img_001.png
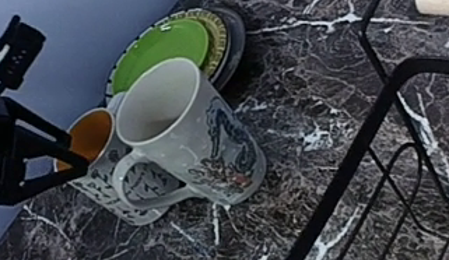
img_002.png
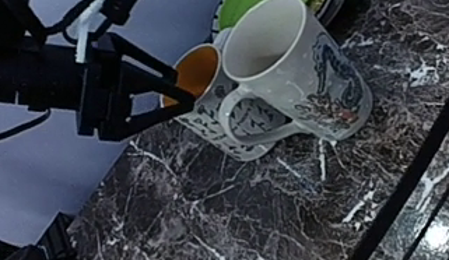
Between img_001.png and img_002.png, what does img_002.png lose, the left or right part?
right
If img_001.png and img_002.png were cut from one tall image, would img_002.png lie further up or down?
down
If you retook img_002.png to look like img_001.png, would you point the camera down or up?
up
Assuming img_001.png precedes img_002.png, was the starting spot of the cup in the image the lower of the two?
yes
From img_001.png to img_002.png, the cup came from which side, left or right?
left
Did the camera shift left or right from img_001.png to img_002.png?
left
